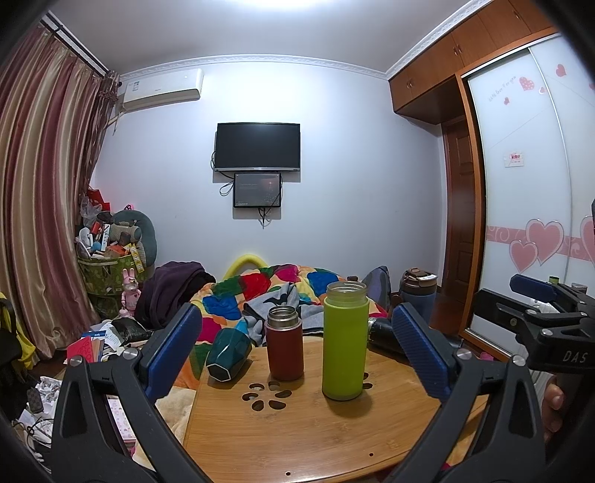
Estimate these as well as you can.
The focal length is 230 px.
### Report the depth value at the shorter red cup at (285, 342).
0.33 m

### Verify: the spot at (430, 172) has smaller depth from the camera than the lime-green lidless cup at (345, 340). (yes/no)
no

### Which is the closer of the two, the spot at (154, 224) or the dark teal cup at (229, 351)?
the dark teal cup at (229, 351)

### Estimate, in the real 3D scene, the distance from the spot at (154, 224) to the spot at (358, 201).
1.92 m

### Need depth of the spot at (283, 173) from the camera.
1.95 m

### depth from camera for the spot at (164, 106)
1.66 m

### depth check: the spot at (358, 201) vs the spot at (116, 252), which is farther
the spot at (358, 201)

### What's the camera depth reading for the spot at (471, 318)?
1.27 m

